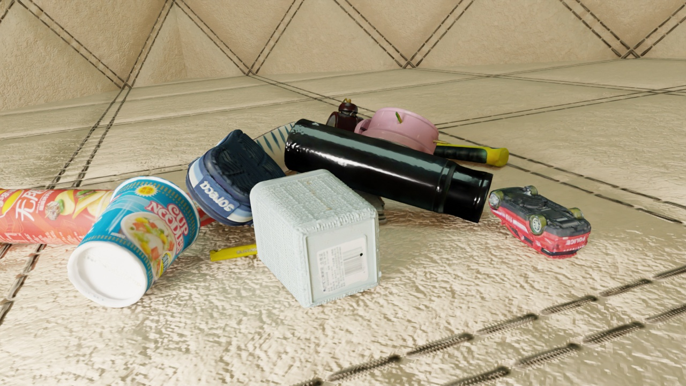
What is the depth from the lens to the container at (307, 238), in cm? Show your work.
Opposite edges: (315, 170), (315, 306)
Physical size parallel to the image plane ≈ 12.7 cm
Size in pixels = 306 - 170 = 136 px
Focal length ≈ 490 px
Distance = focal length × physical size / size in pixels = 490 × 12.7 / 136 = 45.8 cm
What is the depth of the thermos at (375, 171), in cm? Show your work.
Opposite edges: (286, 142), (486, 198)
Physical size parallel to the image plane ≈ 25.4 cm
Size in pixels = √((486 - 286)² + (198 - 142)²) = 208 px
Distance = focal length × physical size / size in pixels = 490 × 25.4 / 208 = 59.8 cm
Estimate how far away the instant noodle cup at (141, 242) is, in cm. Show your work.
Opposite edges: (179, 187), (80, 293)
Physical size parallel to the image plane ≈ 14.1 cm
Size in pixels = √((179 - 80)² + (293 - 187)²) = 145 px
Distance = focal length × physical size / size in pixels = 490 × 14.1 / 145 = 47.6 cm
